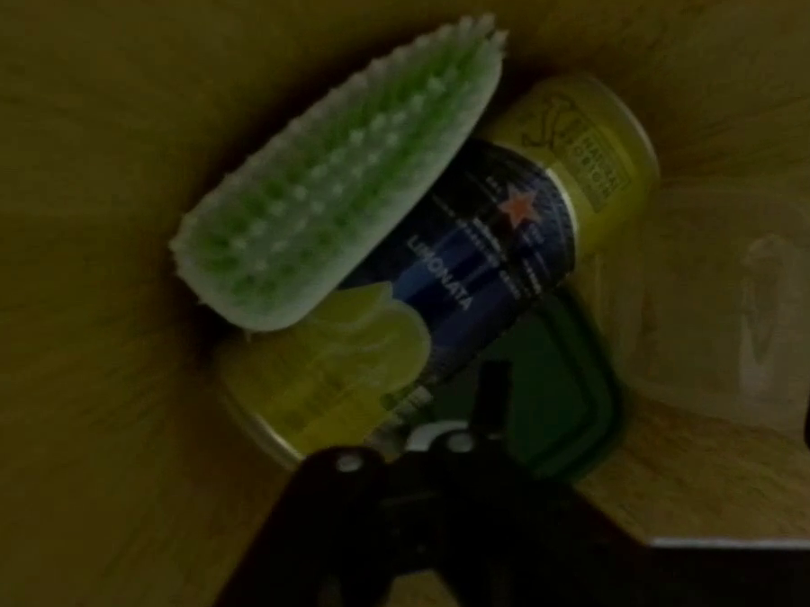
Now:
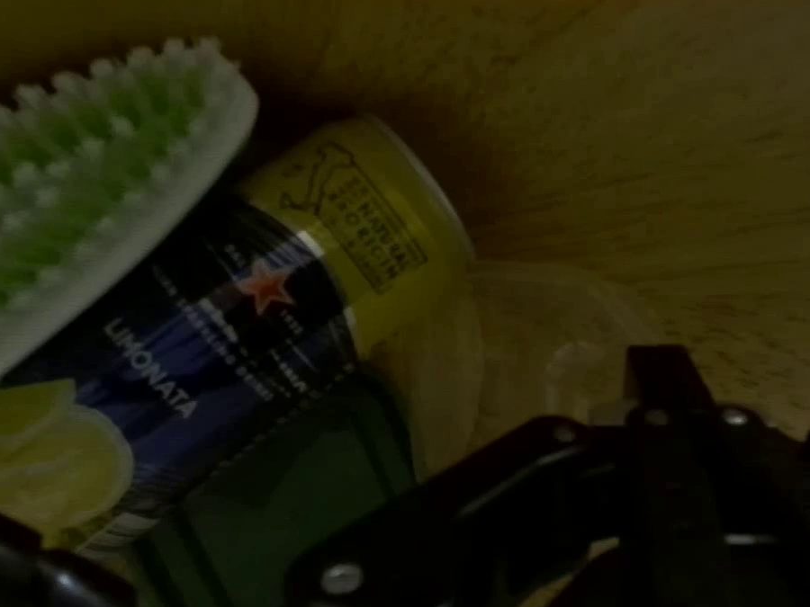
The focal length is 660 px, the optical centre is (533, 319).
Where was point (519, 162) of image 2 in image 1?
[692, 98]
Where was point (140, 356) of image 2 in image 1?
[435, 262]
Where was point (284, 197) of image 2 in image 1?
[524, 138]
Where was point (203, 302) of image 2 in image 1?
[475, 220]
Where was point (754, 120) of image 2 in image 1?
out of view
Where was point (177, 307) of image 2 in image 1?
[456, 225]
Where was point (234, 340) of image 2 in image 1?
[498, 249]
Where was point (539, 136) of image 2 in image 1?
[713, 73]
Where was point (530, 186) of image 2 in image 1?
[698, 119]
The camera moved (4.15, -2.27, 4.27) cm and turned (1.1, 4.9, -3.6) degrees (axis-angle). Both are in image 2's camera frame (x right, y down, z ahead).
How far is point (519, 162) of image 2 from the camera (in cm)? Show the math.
In image 1: (692, 98)
Lens distortion: small
Without the rotation = (692, 98) rotated by (-1.1, -4.9, 3.6) degrees = (645, 124)
Disparity in x = 645 - 519 = 126 px
Pixels from centre = 645 - 533 = 112 px
Depth = (focal length × move right - pixels from centre × move ahead) / disparity = (660 × 4.15 - 112 × 4.27) / 126 = (2739 - 478.24) / 126 = 2260.76 / 126 = 17.9 cm
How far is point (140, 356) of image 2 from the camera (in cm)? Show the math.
In image 1: (435, 262)
Lens distortion: small
Without the rotation = (435, 262) rotated by (-1.1, -4.9, 3.6) degrees = (380, 266)
Disparity in x = 380 - 140 = 240 px
Pixels from centre = 380 - 533 = -153 px
Depth = (focal length × move right - pixels from centre × move ahead) / disparity = (660 × 4.15 - (-153) × 4.27) / 240 = (2739 - (-653.31)) / 240 = 3392.31 / 240 = 14.1 cm
